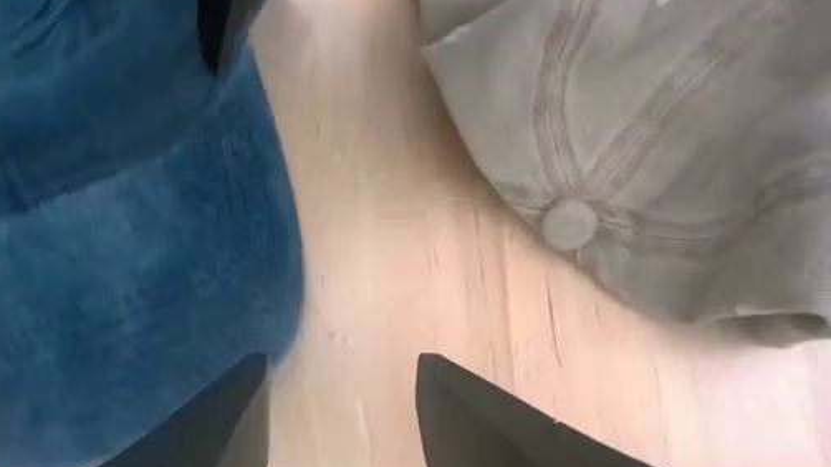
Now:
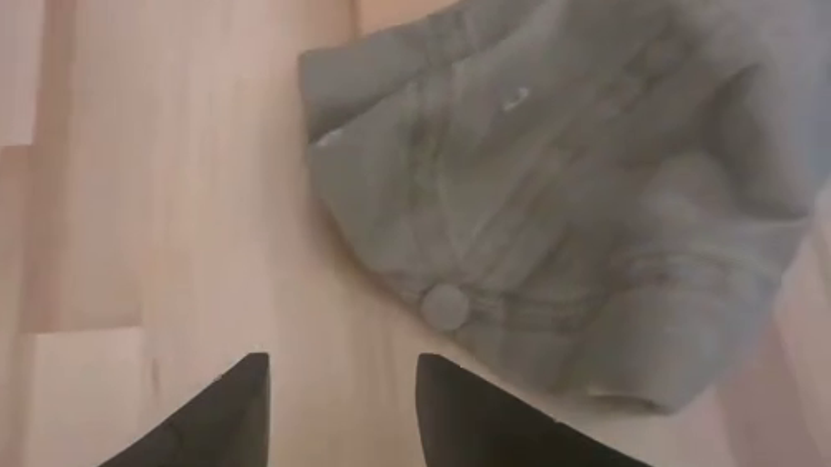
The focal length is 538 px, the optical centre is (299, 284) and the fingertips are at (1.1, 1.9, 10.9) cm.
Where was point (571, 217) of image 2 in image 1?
[710, 131]
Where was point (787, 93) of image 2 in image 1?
out of view
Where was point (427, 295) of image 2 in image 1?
[549, 211]
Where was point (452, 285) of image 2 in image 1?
[578, 201]
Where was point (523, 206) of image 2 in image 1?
[658, 117]
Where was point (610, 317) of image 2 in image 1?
[760, 235]
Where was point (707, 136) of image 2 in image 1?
out of view
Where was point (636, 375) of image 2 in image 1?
[801, 291]
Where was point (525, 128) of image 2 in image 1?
[672, 28]
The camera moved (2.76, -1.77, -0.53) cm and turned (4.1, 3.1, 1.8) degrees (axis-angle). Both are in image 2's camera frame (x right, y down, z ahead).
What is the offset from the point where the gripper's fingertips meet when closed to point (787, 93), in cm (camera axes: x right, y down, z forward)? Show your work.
In image 1: out of view, so can't triangulate
Depth by eye ≈ 16.0 cm
Right of the camera ≈ 14.7 cm
Down from the camera ≈ -5.8 cm
From the fingertips = (right, down, depth) − fingertips = (14.7, -5.8, 16.0) − (1.1, 1.9, 10.9) = (13.6, -7.7, 5.1) cm
Between the fingers? no
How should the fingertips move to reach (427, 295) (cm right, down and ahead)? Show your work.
In image 1: (549, 211)
Lens distortion: small
Without the rotation = (549, 211) rotated by (-4.1, -3.1, -1.8) degrees = (511, 244)
Parallax in x = 511 − 427 = 84 px
Pixels from centre = 511 − 299 = 212 px
Depth = (focal length × move right − pixels from centre × move ahead) / parallax = (538 × 2.76 − 212 × (-0.53)) / 84 = (1484.88 − (-112.36)) / 84 = 1597.24 / 84 = 19.0 cm
Right of the camera = (x − centre x) × depth / focal length = (427 − 299) × 19.0 / 538 = 4.5 cm
Down from the camera = (y − centre y) × depth / focal length = (295 − 284) × 19.0 / 538 = 0.4 cm
From the fingertips = (right, down, depth) − fingertips = (4.5, 0.4, 19.0) − (1.1, 1.9, 10.9) = (3.4, -1.5, 8.1) cm
Between the fingers? no
